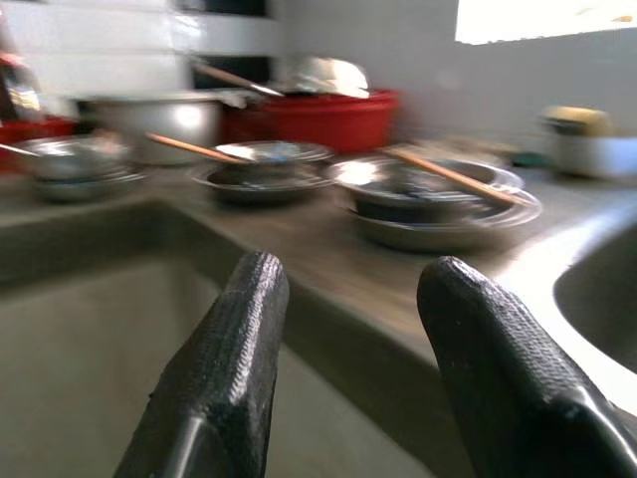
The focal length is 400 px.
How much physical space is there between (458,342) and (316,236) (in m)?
0.294

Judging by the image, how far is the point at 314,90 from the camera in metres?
0.737

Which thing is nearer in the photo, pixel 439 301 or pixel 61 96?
pixel 439 301

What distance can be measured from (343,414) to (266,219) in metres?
0.203

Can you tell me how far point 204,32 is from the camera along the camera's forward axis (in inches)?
40.23

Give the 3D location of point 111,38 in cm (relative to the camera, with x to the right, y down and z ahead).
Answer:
(-47.4, -44.8, 91.6)

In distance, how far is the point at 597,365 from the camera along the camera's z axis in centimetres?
19.8

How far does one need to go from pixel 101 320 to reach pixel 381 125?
0.584 metres

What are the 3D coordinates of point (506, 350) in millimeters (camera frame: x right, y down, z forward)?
(30, 18, 64)

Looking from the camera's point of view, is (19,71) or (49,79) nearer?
(19,71)

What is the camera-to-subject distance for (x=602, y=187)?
0.503 metres

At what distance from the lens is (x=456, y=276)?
86 mm

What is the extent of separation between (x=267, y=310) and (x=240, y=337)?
0.037 ft

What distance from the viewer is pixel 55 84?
881 mm

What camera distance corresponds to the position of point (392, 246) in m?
0.340

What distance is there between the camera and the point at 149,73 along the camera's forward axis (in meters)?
0.974

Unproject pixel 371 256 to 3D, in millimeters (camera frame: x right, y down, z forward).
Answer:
(42, 18, 327)

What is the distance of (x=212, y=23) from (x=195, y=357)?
1.145 metres

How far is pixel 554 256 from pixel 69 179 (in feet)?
1.761

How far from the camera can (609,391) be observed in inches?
7.16

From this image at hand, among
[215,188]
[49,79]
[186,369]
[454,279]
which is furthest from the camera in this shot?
[49,79]

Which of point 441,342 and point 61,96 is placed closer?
point 441,342

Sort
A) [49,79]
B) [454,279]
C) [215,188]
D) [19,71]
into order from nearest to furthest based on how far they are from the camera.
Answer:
[454,279] → [215,188] → [19,71] → [49,79]
